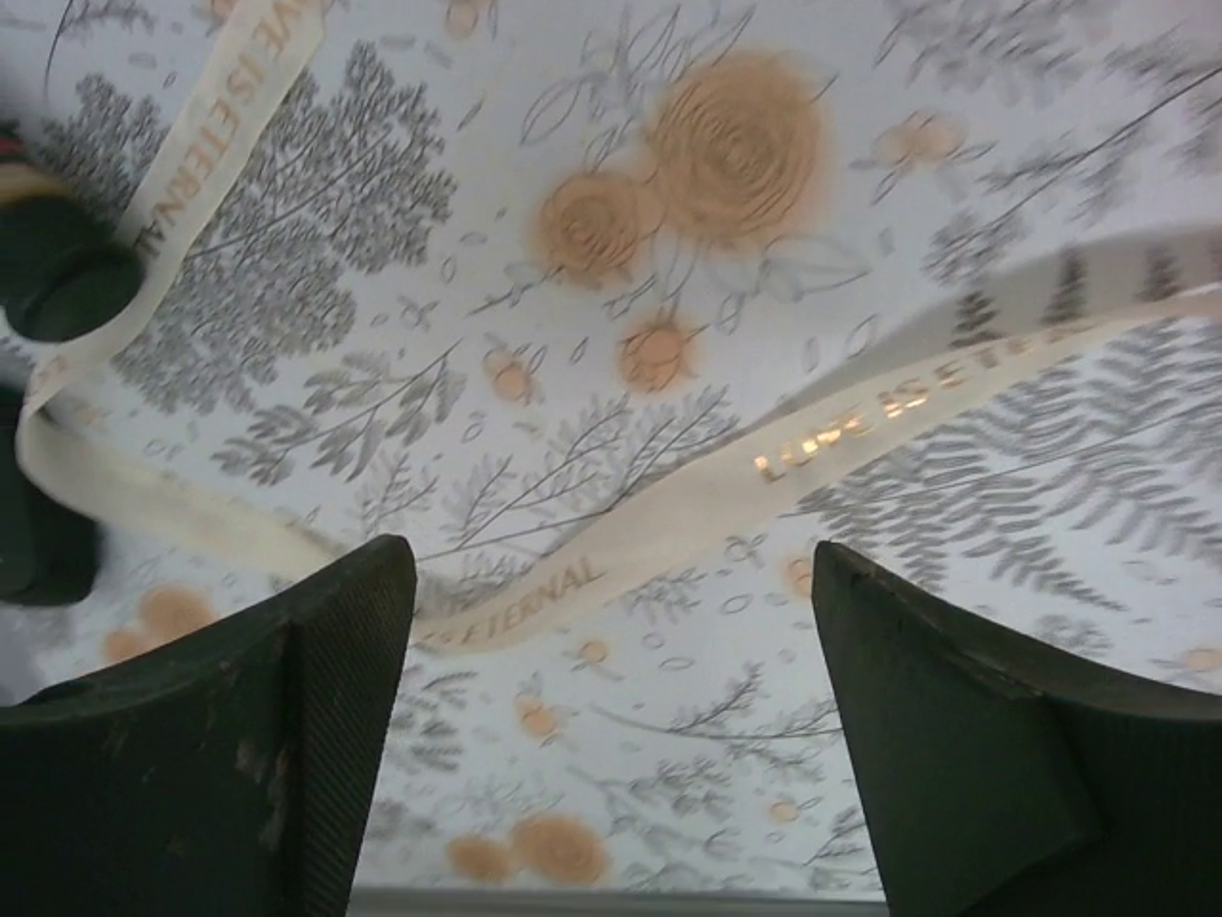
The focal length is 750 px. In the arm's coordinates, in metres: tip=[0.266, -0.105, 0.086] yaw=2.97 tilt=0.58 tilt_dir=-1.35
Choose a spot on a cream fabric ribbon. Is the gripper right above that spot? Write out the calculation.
Cream fabric ribbon: at (728, 491)
Going straight down, the gripper lands at: (676, 438)
Offset right in the picture ≈ 0.016 m
Offset up in the picture ≈ -0.016 m
Picture right, in the arm's axes = (cos(yaw), sin(yaw)) = (cos(2.97), sin(2.97)) = (-0.985, 0.171)
Picture up, in the arm's axes = (-sin(yaw), cos(yaw)) = (-0.171, -0.985)
Move = offset right · picture right + offset up · picture up = 0.016 · (-0.985, 0.171) + (-0.016) · (-0.171, -0.985) = (-0.013, 0.018) m
New position = tip + move = (0.266, -0.105) + (-0.013, 0.018) = (0.253, -0.087) m
Distance to move = √((-0.013)² + 0.018²) = 0.022 m
Lined up (within 0.02 m)? 0.022 ≥ 0.02, so no
